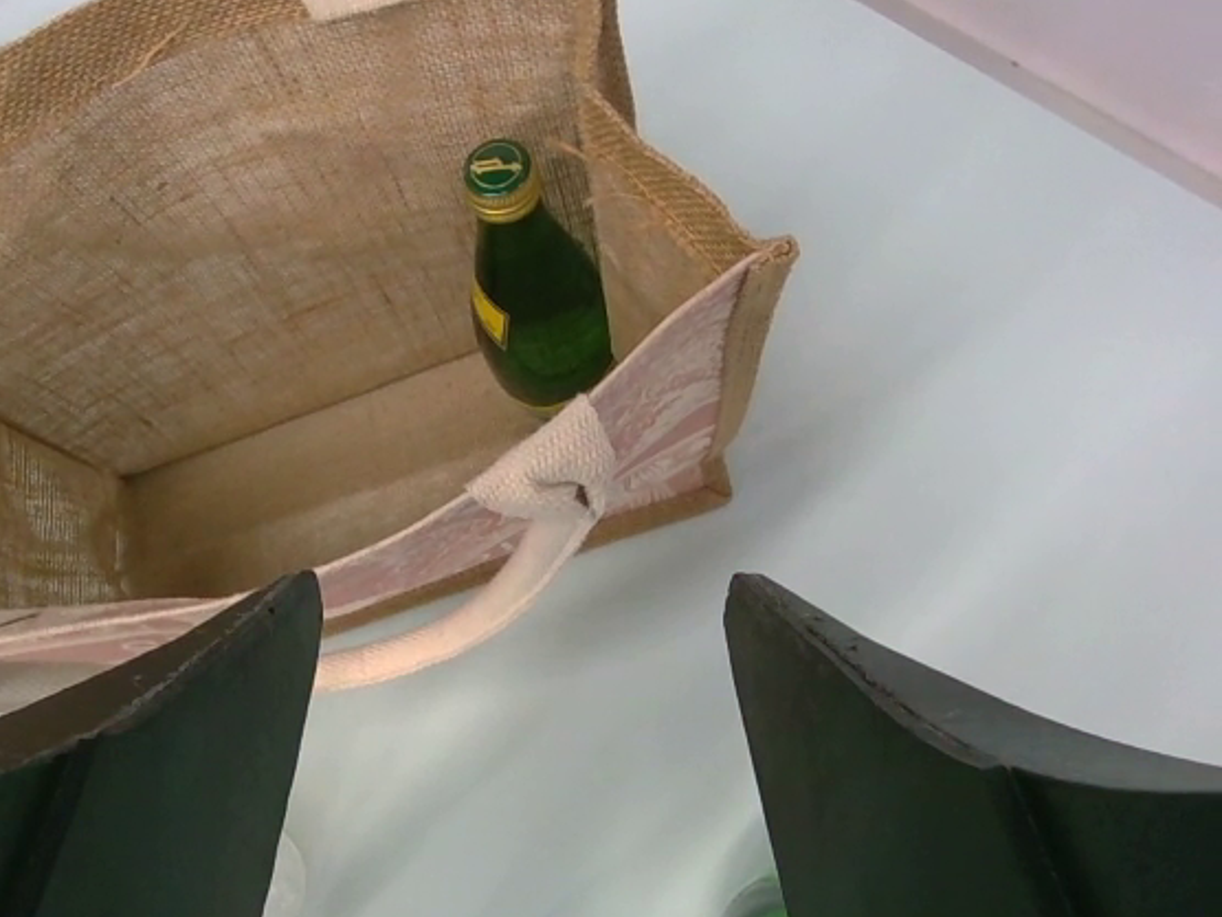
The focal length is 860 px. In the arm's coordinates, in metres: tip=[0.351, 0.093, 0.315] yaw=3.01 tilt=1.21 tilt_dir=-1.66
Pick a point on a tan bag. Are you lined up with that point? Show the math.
Tan bag: pixel (146, 341)
Where the gripper would land, going straight down: (607, 711)
Offset right in the picture ≈ -0.215 m
Offset up in the picture ≈ 0.172 m
Picture right, in the arm's axes = (cos(yaw), sin(yaw)) = (cos(3.01), sin(3.01)) = (-0.991, 0.131)
Picture up, in the arm's axes = (-sin(yaw), cos(yaw)) = (-0.131, -0.991)
Move = offset right × picture right + offset up × picture up = -0.215 × (-0.991, 0.131) + 0.172 × (-0.131, -0.991) = (0.191, -0.199) m
Goal = tip + move = (0.351, 0.093) + (0.191, -0.199) = (0.542, -0.106) m
Length of the move = √(0.191² + (-0.199)²) = 0.276 m
Lined up (within 0.02 m)? 0.276 ≥ 0.02, so no
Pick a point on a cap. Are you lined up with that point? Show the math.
Cap: pixel (502, 177)
Where the gripper would land, going straight down: (607, 711)
Offset right in the picture ≈ -0.023 m
Offset up in the picture ≈ 0.175 m
Picture right, in the arm's axes = (cos(yaw), sin(yaw)) = (cos(3.01), sin(3.01)) = (-0.991, 0.131)
Picture up, in the arm's axes = (-sin(yaw), cos(yaw)) = (-0.131, -0.991)
Move = offset right × picture right + offset up × picture up = -0.023 × (-0.991, 0.131) + 0.175 × (-0.131, -0.991) = (0.000, -0.176) m
Goal = tip + move = (0.351, 0.093) + (0.000, -0.176) = (0.351, -0.083) m
Length of the move = √(0.000² + (-0.176)²) = 0.176 m
Lined up (within 0.02 m)? 0.176 ≥ 0.02, so no
